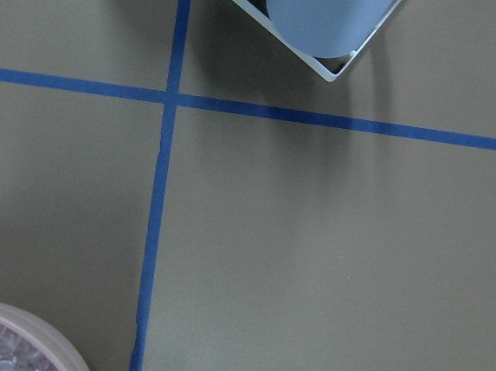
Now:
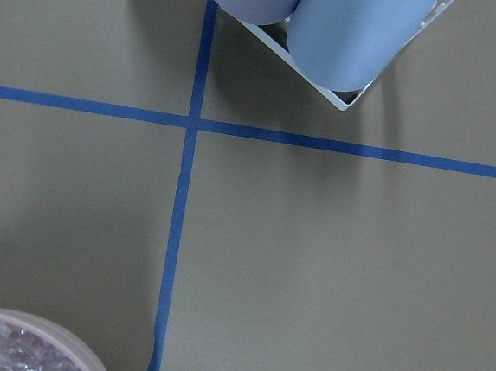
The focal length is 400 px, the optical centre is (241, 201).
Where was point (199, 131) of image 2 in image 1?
[178, 107]
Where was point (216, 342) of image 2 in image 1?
[202, 328]
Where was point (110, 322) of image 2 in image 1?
[89, 309]
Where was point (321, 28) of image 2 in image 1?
out of view
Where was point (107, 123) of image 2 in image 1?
[80, 100]
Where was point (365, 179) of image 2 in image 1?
[355, 154]
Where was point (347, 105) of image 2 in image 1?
[334, 75]
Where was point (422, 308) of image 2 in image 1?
[417, 288]
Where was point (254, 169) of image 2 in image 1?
[237, 145]
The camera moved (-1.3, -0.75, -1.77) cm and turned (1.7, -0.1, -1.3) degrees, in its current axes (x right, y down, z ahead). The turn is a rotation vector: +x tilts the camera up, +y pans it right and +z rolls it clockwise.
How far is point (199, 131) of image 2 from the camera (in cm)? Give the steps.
Match in image 1: (178, 107)
Lens distortion: small
Without the rotation = (178, 107) rotated by (-1.7, 0.1, 1.3) degrees = (181, 118)
Parallax in x = 181 − 199 = -18 px
Pixels from centre = 181 − 241 = -60 px
Depth = (focal length × move right − pixels from centre × move ahead) ÷ parallax = (400 × (-1.3) − (-60) × (-1.77)) ÷ (-18) = (-520 − 106.2) ÷ (-18) = -626.2 ÷ (-18) = 34.8 cm
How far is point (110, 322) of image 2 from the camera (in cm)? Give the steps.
Match in image 1: (89, 309)
Lens distortion: small
Without the rotation = (89, 309) rotated by (-1.7, 0.1, 1.3) degrees = (86, 318)
Parallax in x = 86 − 110 = -24 px
Pixels from centre = 86 − 241 = -155 px
Depth = (focal length × move right − pixels from centre × move ahead) ÷ parallax = (400 × (-1.3) − (-155) × (-1.77)) ÷ (-24) = (-520 − 274.35) ÷ (-24) = -794.35 ÷ (-24) = 33.1 cm
